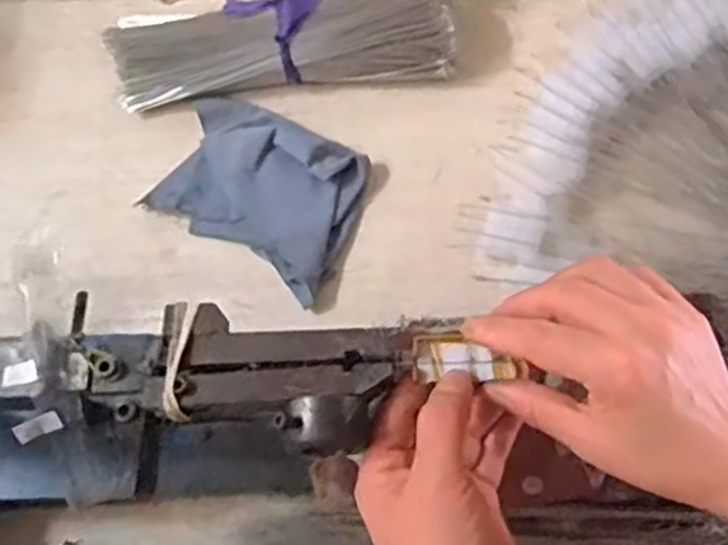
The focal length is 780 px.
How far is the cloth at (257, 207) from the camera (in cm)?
57.4
